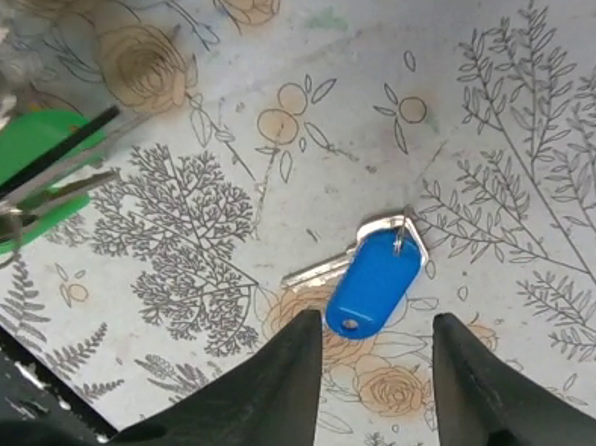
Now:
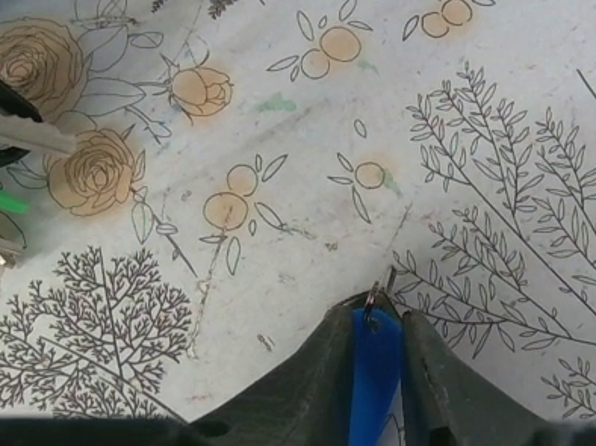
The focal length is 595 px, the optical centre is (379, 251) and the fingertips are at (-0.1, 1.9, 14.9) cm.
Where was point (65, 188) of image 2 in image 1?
[122, 86]
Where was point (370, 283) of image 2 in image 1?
[401, 204]
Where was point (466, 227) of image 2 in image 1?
[489, 167]
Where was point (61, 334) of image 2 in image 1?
[146, 211]
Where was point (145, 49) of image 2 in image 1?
out of view
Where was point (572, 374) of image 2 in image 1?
[540, 281]
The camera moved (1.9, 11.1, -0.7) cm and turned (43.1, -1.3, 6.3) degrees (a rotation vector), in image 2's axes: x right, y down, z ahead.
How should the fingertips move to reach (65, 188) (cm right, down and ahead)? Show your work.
Match in image 1: (122, 86)
Lens distortion: small
With the camera's turn undone = (122, 86) rotated by (-43.1, 1.3, -6.3) degrees = (121, 594)
Disparity in y = 594 - 188 = 406 px
Pixels from centre = 594 - 251 = 343 px
Depth = (focal length × move down - pixels from centre × move ahead) / disparity = (595 × 11.1 - 343 × (-0.7)) / 406 = (6604.5 - (-240.1)) / 406 = 6844.6 / 406 = 16.9 cm
Right of the camera = (x - centre x) × depth / focal length = (65 - 379) × 16.9 / 595 = -8.9 cm
Down from the camera = (y - centre y) × depth / focal length = (188 - 251) × 16.9 / 595 = -1.8 cm
Offset = (right, down, depth) - fingertips = (-8.9, -1.8, 16.9) - (-0.1, 1.9, 14.9) = (-8.8, -3.7, 2.0) cm
Would closing now pinch that exact spot? no
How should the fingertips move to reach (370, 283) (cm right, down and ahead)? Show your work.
Match in image 1: (401, 204)
Lens distortion: small
With the camera's turn undone = (401, 204) rotated by (-43.1, 1.3, -6.3) degrees = (447, 721)
Disparity in y = 721 - 283 = 438 px
Pixels from centre = 721 - 251 = 470 px
Depth = (focal length × move down - pixels from centre × move ahead) / disparity = (595 × 11.1 - 470 × (-0.7)) / 438 = (6604.5 - (-329)) / 438 = 6933.5 / 438 = 15.8 cm
Right of the camera = (x - centre x) × depth / focal length = (370 - 379) × 15.8 / 595 = -0.2 cm
Down from the camera = (y - centre y) × depth / focal length = (283 - 251) × 15.8 / 595 = 0.8 cm
Offset = (right, down, depth) - fingertips = (-0.2, 0.8, 15.8) - (-0.1, 1.9, 14.9) = (-0.1, -1.1, 0.9) cm
Would closing now pinch that exact spot? maybe
